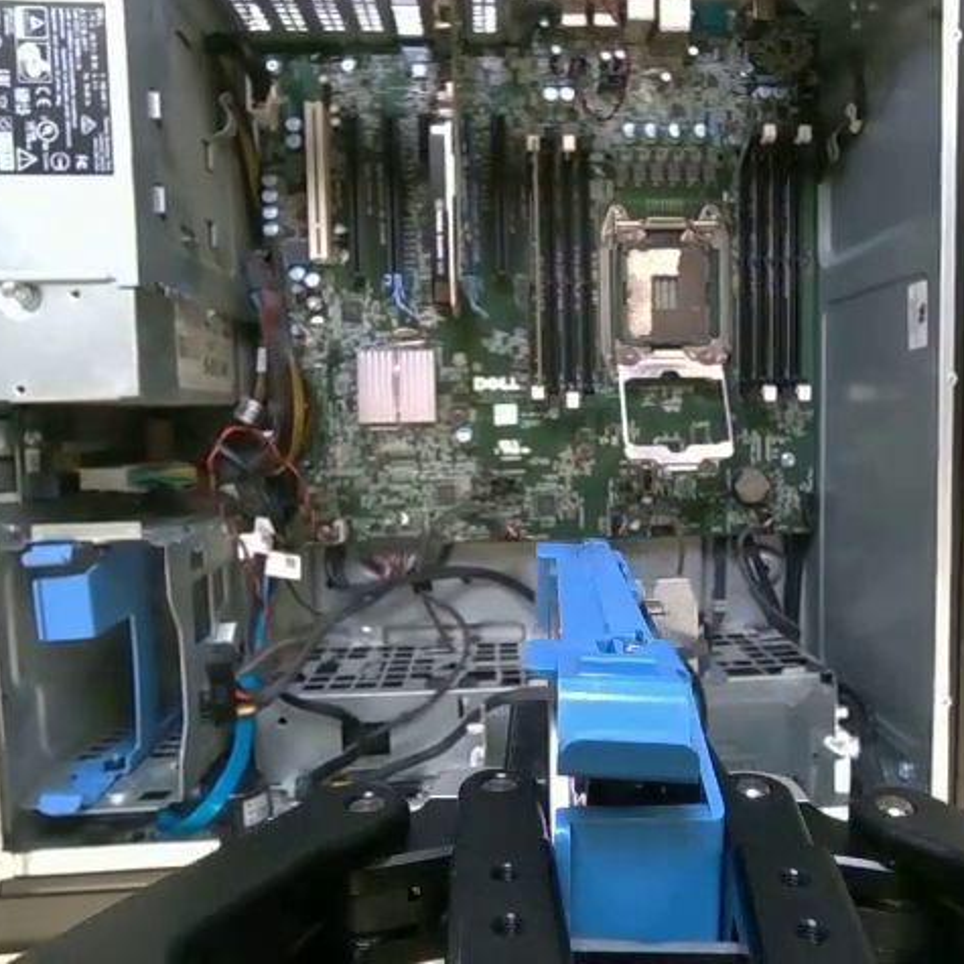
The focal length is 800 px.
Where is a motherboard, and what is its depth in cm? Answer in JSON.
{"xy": [544, 238], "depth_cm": 45.6}
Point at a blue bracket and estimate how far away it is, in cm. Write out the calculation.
Location: (640, 867)
Edges: (556, 753), (702, 731)
Size in pixels = sqrt((702 - 556)^2 + (753 - 731)^2) = 148 px
Real size ≈ 1.9 cm
Distance from the camera = focal length * real size / size in pixels = 800 * 1.9 / 148 = 10.3 cm
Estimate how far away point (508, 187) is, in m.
0.45
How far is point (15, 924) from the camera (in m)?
0.32
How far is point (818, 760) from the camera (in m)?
0.37
